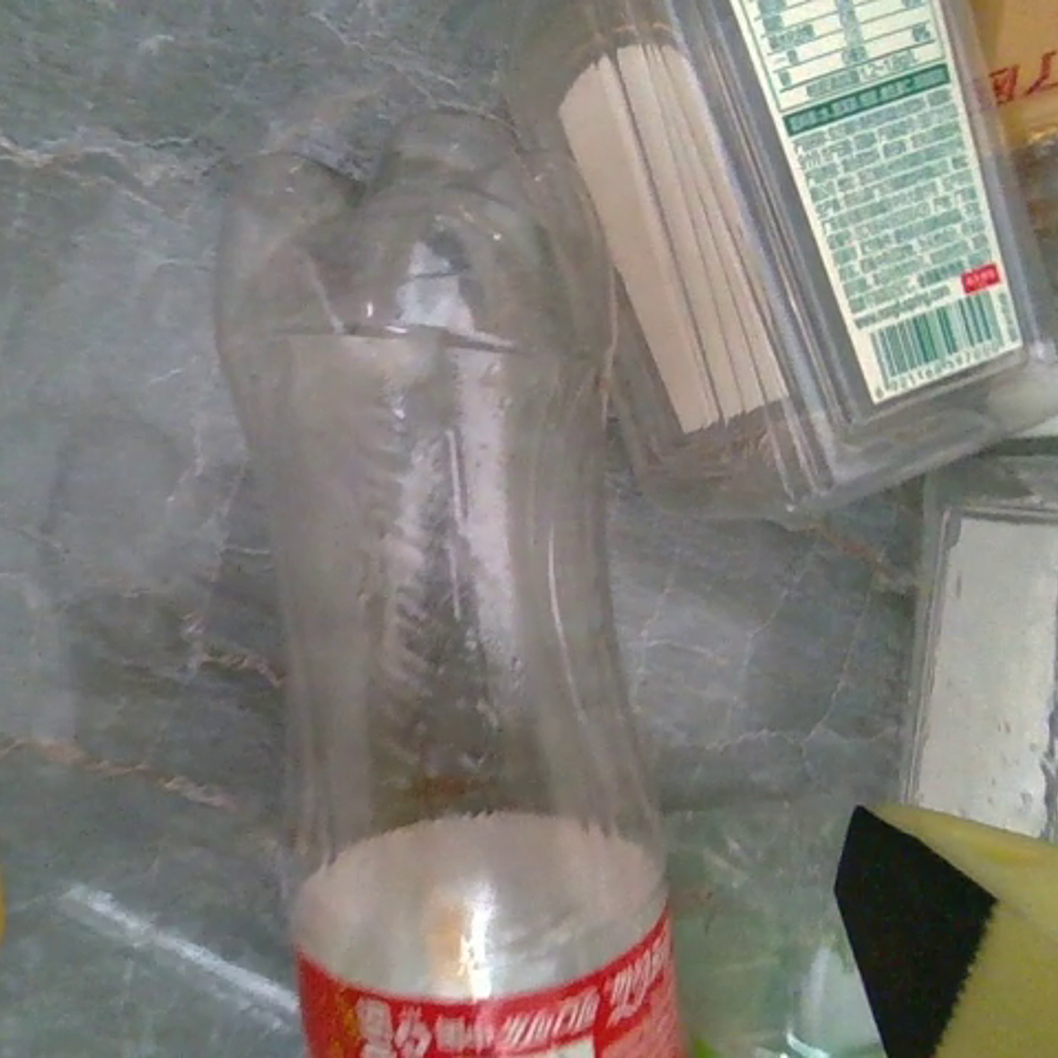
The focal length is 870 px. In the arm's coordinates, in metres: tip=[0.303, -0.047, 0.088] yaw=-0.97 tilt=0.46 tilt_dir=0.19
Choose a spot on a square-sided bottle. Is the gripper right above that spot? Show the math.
Square-sided bottle: at (812, 245)
Going straight down, the gripper lands at: (342, 694)
Gap right in the picture ~ 0.063 m
Gap up in the picture ~ 0.073 m
Picture right, in the arm's axes = (cos(yaw), sin(yaw)) = (cos(-0.97), sin(-0.97)) = (0.565, -0.825)
Picture up, in the arm's axes = (-sin(yaw), cos(yaw)) = (0.825, 0.565)
Move = gap right * picture right + gap up * picture up = 0.063 * (0.565, -0.825) + 0.073 * (0.825, 0.565) = (0.096, -0.011) m
Target = tip + move = (0.303, -0.047) + (0.096, -0.011) = (0.399, -0.058) m
Distance to move = sqrt(0.096**2 + (-0.011)**2) = 0.097 m
Lined up (within 0.02 m)? 0.097 >= 0.02, so no
